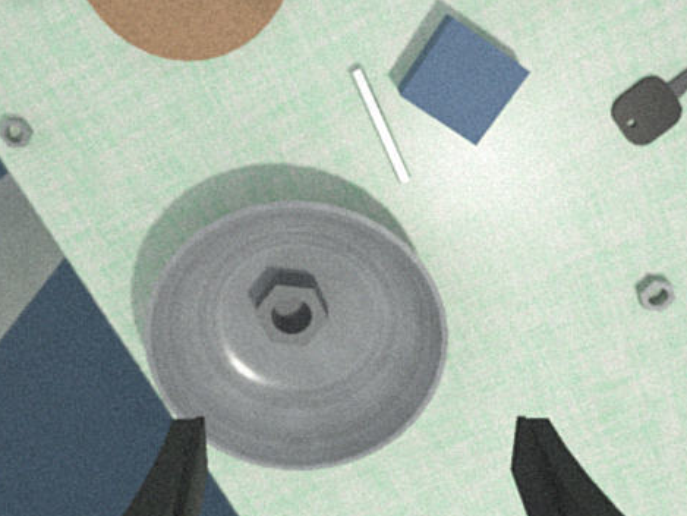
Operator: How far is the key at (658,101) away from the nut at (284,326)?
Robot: 208 mm
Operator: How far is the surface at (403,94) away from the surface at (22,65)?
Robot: 177 mm
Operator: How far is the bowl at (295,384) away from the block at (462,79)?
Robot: 183 mm
